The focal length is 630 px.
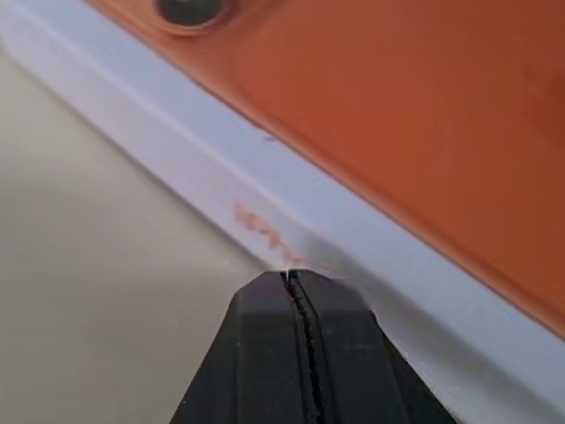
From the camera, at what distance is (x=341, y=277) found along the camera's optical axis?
0.327 ft

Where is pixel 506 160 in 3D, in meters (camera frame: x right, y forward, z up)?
(0.035, 0.102, 0.008)

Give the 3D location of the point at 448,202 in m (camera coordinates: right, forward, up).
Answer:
(0.025, 0.098, 0.001)

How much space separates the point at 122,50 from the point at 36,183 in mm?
32

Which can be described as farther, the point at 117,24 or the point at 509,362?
the point at 117,24

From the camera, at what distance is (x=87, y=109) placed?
0.129 meters

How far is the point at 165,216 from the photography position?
12.5cm

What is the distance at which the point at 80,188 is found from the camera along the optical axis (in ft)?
0.408

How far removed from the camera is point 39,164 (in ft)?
0.412

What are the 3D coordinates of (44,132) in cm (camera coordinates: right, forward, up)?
(-5.0, 13.0, 1.7)

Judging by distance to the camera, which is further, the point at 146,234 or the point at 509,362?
the point at 146,234

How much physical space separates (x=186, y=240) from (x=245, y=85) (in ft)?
0.109

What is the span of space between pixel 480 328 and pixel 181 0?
78 millimetres

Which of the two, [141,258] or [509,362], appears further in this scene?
[141,258]

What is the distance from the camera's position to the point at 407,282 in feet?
0.304

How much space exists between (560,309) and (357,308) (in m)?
0.034

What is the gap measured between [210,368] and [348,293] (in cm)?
2.0

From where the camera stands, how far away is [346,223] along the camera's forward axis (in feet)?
0.314

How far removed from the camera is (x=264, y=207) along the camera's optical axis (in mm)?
101

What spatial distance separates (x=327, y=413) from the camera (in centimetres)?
6.2

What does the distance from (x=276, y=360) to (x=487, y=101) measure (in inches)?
2.48
